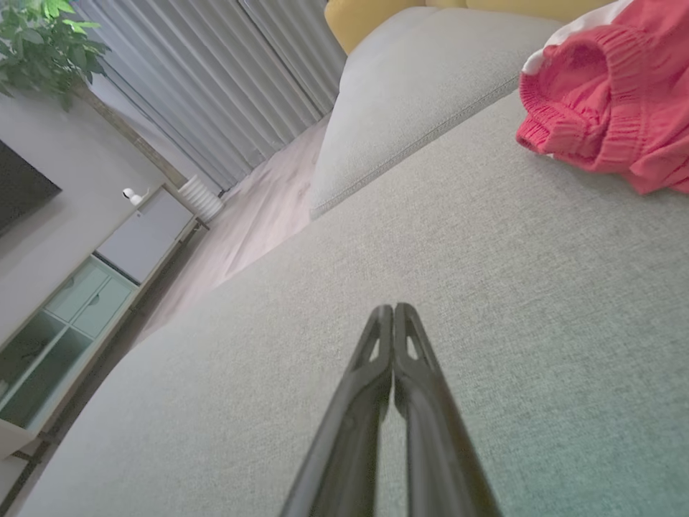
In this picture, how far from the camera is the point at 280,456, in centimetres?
Approx. 21.2 centimetres
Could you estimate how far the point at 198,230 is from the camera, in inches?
Approx. 134.2 inches
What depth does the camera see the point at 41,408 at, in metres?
Approx. 1.764 metres
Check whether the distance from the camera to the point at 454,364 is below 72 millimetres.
Nope
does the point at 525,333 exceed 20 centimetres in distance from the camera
Nope
